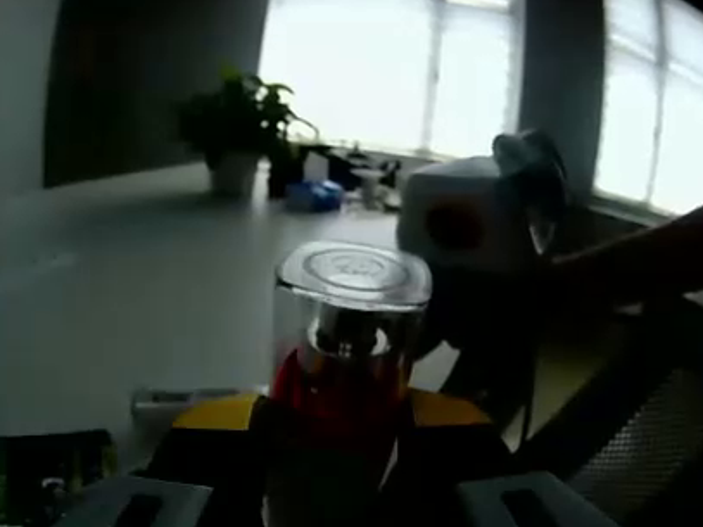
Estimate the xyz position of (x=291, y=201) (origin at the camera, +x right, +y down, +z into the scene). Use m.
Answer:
(-0.150, -0.154, 0.896)

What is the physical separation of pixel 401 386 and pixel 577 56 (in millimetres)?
2557

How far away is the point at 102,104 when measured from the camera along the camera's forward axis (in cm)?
213.1

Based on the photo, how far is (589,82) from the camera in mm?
1767

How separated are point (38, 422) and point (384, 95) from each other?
2.29 metres

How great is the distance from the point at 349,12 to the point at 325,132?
2.725 ft

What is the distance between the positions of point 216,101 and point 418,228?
0.89 metres

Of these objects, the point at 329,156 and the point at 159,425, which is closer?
the point at 159,425

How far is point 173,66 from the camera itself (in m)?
2.07

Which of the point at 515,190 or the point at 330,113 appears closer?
the point at 515,190

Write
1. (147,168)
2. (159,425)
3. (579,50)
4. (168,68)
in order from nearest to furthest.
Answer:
(159,425), (579,50), (168,68), (147,168)

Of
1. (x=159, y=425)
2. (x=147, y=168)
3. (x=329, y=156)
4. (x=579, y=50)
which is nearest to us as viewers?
(x=159, y=425)

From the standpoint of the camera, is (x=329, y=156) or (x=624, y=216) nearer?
(x=329, y=156)

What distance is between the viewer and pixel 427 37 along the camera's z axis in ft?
6.39

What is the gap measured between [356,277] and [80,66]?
10.763 feet

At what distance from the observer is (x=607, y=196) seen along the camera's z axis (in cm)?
195.9

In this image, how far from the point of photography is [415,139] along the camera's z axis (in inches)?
85.03

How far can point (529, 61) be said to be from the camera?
6.013ft

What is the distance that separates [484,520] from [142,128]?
2.83m

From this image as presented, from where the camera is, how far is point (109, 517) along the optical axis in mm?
46

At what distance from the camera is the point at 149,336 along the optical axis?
0.31 metres

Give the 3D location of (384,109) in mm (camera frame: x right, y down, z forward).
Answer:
(217, -945, 2129)

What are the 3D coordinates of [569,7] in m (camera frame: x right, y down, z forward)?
(1.476, -1.604, 1.635)
